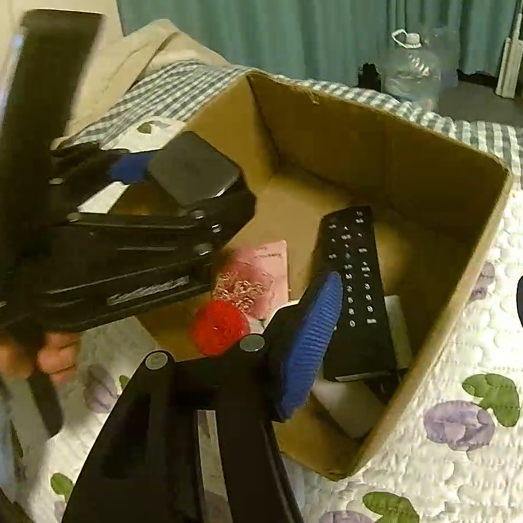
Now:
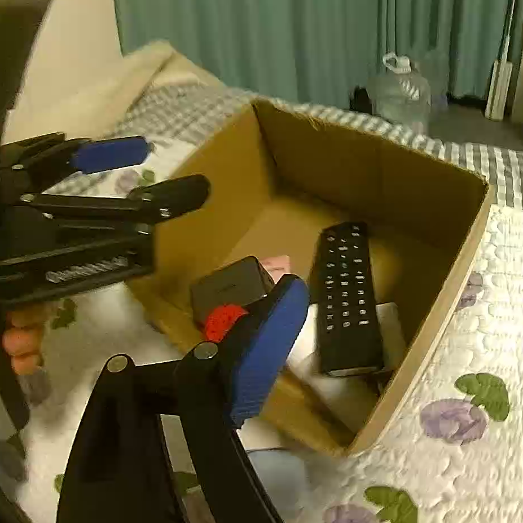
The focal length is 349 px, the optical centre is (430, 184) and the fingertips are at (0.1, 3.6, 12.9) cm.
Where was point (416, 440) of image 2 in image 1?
[419, 444]
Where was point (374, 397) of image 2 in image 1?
[377, 400]
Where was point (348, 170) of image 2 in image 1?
[352, 150]
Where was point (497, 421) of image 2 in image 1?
[506, 427]
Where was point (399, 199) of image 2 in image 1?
[407, 182]
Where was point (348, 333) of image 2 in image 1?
[354, 333]
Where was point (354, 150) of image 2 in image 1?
[359, 128]
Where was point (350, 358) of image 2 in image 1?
[356, 361]
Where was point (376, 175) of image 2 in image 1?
[382, 155]
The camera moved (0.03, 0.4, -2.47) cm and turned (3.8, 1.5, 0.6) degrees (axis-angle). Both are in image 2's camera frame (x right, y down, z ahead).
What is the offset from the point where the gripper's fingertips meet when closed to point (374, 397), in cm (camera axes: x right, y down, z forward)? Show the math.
In image 1: (377, 400)
Lens distortion: large, but it mostly cancels out here
With the camera's turn undone = (377, 400) rotated by (-3.8, -1.5, -0.6) degrees = (367, 435)
Parallax in y = 435 - 397 = 38 px
Pixels from centre = 435 - 184 = 251 px
Depth = (focal length * move down - pixels from centre * move ahead) / parallax = (349 * 0.4 - 251 * (-2.47)) / 38 = (139.6 - (-619.97)) / 38 = 759.57 / 38 = 20.0 cm
Right of the camera ~ -3.7 cm
Down from the camera ~ 14.3 cm
Offset = (right, down, depth) - fingertips = (-3.7, 14.3, 20.0) - (0.1, 3.6, 12.9) = (-3.8, 10.7, 7.1) cm
Would the fingertips close on that exact spot? no
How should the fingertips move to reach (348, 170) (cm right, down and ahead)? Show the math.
In image 1: (352, 150)
Lens distortion: small
With the camera's turn undone = (352, 150) rotated by (-3.8, -1.5, -0.6) degrees = (342, 174)
Parallax in x = 342 - 348 = -6 px, too small to triangulate
Depth ~ 28.2 cm
Right of the camera ~ -6.8 cm
Down from the camera ~ -1.2 cm
Offset = (right, down, depth) - fingertips = (-6.8, -1.2, 28.2) - (0.1, 3.6, 12.9) = (-6.9, -4.8, 15.3) cm
Would the fingertips close on that exact spot? no
